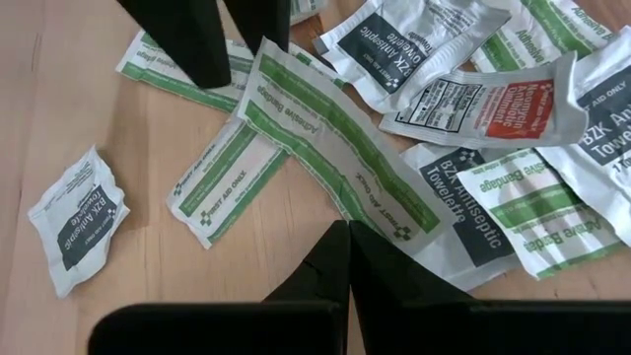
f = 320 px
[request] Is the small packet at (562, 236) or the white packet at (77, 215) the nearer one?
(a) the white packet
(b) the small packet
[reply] (b)
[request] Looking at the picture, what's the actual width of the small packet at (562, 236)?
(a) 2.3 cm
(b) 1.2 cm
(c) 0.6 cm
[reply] (a)
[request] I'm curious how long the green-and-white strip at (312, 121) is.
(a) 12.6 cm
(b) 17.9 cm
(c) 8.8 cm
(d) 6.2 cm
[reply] (c)
